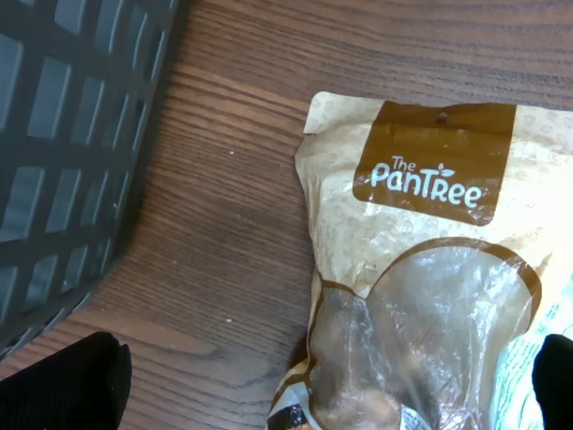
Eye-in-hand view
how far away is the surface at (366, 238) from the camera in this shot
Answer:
around 20.3 centimeters
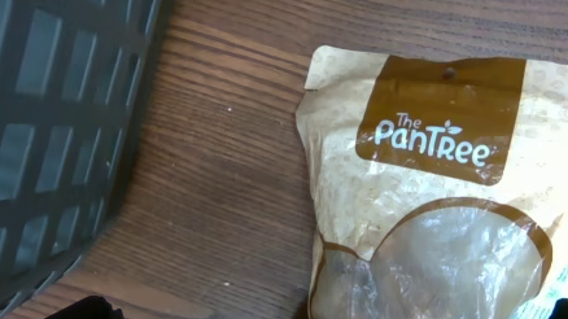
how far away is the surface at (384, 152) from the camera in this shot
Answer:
around 20.4 centimeters
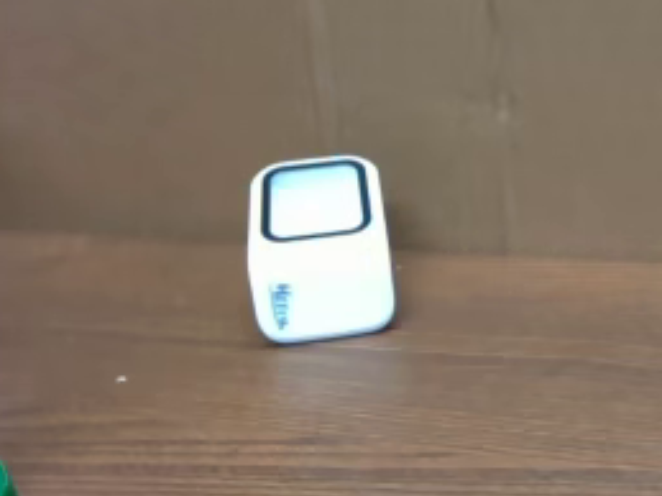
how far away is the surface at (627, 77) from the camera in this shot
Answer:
around 55.4 centimeters
